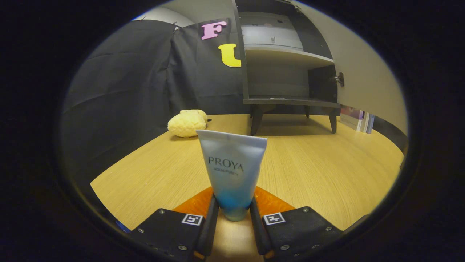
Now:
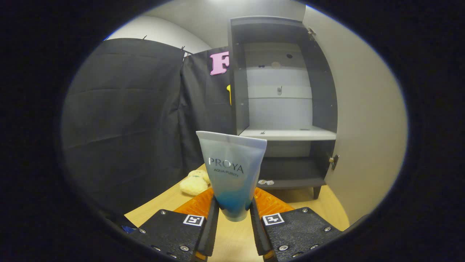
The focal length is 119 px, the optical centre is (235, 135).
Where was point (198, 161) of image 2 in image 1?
hidden
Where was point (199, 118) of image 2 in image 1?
[189, 73]
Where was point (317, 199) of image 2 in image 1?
[335, 133]
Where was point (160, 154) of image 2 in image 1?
[146, 114]
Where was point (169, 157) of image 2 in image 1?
[156, 117]
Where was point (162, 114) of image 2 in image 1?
[150, 74]
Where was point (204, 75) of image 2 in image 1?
[195, 40]
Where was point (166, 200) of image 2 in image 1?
[150, 149]
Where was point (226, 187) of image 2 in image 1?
on the gripper
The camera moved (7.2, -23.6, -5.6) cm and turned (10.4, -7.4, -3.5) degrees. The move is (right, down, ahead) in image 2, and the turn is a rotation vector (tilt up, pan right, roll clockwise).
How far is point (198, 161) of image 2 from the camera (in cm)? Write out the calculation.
Same point in image 1: hidden, so can't triangulate
Estimated depth ≈ 94.1 cm
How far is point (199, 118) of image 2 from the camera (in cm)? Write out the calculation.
Same point in image 1: (189, 73)
Lens distortion: too large to triangulate
Estimated depth ≈ 87.5 cm
